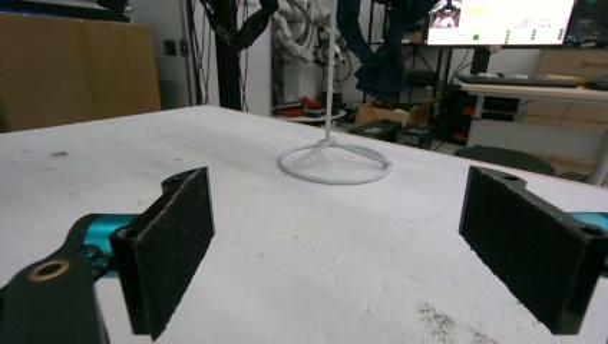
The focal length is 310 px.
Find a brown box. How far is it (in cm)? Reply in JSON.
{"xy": [406, 112], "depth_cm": 250.9}
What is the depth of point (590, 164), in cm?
188.0
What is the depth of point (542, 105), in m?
2.08
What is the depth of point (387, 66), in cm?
29.7
